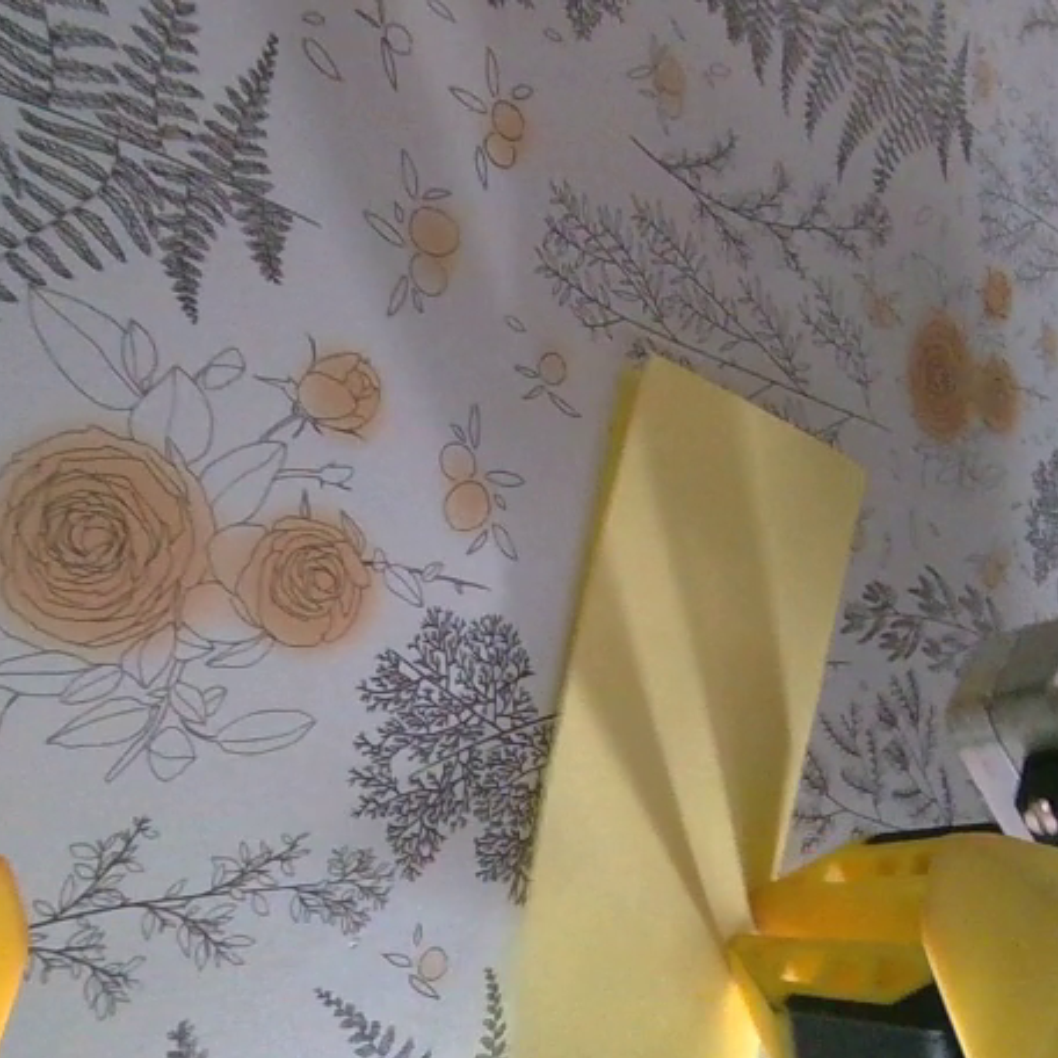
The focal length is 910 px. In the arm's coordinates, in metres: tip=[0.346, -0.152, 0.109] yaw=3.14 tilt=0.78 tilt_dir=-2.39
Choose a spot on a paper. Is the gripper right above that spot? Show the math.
Paper: at (732, 511)
Where the gripper would land: (181, 765)
Error right in the image ~ 0.151 m
Error up in the image ~ 0.053 m
Image right, in the arm's axes = (cos(yaw), sin(yaw)) = (cos(3.14), sin(3.14)) = (-1.000, 0.002)
Image up, in the arm's axes = (-sin(yaw), cos(yaw)) = (-0.002, -1.000)
Move = error right * image right + error up * image up = 0.151 * (-1.000, 0.002) + 0.053 * (-0.002, -1.000) = (-0.151, -0.053) m
Goal = tip + move = (0.346, -0.152) + (-0.151, -0.053) = (0.195, -0.205) m
Length of the move = sqrt((-0.151)**2 + (-0.053)**2) = 0.160 m
Lined up (within 0.02 m)? 0.160 >= 0.02, so no
